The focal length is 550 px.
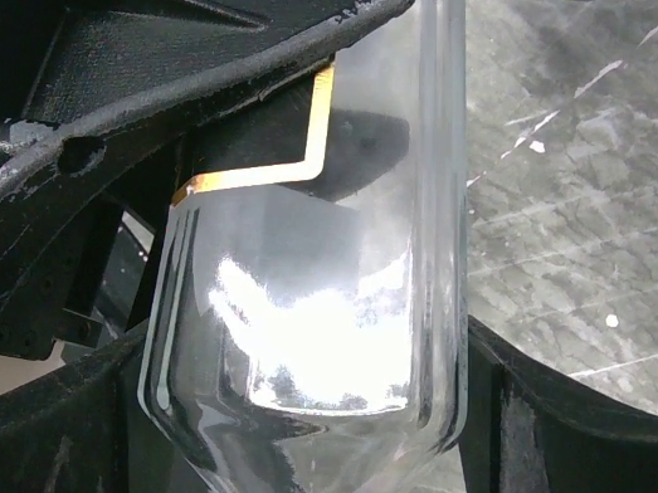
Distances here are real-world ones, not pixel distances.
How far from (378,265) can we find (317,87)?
4.3 centimetres

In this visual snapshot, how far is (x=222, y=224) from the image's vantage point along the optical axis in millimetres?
115

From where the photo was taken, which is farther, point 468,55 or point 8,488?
point 468,55

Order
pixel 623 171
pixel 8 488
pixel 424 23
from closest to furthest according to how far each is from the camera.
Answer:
pixel 8 488, pixel 424 23, pixel 623 171

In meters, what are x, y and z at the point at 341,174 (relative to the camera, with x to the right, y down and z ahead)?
(0.003, -0.015, 0.117)

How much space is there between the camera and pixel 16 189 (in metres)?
0.099

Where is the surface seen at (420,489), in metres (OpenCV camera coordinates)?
(0.063, 0.166, 0.367)

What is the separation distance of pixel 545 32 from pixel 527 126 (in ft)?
0.177

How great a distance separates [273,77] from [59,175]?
1.90 inches

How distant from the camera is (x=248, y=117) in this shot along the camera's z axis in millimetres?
122

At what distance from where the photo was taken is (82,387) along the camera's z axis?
3.52 inches

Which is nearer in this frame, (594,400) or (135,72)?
(594,400)

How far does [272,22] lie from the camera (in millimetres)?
118

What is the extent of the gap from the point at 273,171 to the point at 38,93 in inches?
2.06

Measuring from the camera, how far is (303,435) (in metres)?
0.102

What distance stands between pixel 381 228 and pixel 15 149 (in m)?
0.072

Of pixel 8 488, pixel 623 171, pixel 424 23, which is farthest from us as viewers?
pixel 623 171

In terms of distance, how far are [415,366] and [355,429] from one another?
0.016 meters

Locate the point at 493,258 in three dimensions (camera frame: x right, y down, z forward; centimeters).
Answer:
(10.2, 0.7, 33.6)

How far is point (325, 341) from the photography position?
106 mm

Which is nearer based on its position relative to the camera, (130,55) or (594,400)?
(594,400)

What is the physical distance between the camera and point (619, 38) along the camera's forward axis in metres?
0.301

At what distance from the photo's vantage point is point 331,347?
0.345ft
